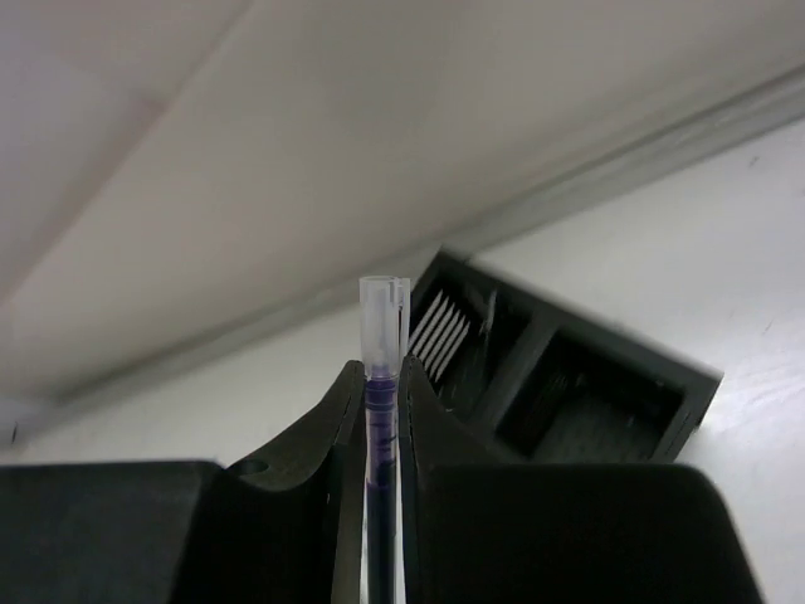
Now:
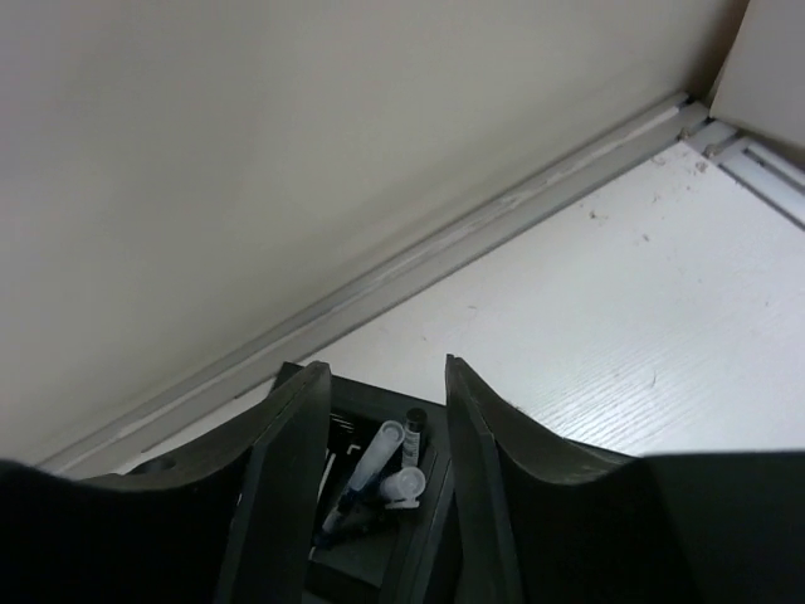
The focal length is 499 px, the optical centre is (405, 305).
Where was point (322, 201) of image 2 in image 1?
[487, 132]
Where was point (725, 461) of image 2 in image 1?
on the gripper
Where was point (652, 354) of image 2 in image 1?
[775, 303]
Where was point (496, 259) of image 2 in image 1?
[641, 195]
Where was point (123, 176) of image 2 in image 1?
[341, 108]
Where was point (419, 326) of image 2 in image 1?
[557, 247]
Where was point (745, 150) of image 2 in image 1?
out of view
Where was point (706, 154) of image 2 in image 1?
out of view
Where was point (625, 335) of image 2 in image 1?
[752, 282]
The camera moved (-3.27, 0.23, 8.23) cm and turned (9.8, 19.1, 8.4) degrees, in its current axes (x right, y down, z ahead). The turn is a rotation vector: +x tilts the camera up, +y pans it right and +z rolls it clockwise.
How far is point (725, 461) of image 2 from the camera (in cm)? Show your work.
Same point in image 1: it moves with the camera, so can't triangulate
Estimated depth ≈ 3.3 cm
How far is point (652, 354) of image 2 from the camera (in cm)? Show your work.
Same point in image 1: (775, 303)
Lens distortion: small
Without the rotation = (775, 303) rotated by (-9.8, -19.1, -8.4) degrees = (566, 348)
Parallax in x = 566 - 652 = -86 px
Pixels from centre = 566 - 405 = 161 px
Depth = (focal length × move right - pixels from centre × move ahead) / parallax = (499 × (-3.27) - 161 × 8.23) / (-86) = (-1631.73 - 1325.03) / (-86) = -2956.76 / (-86) = 34.4 cm
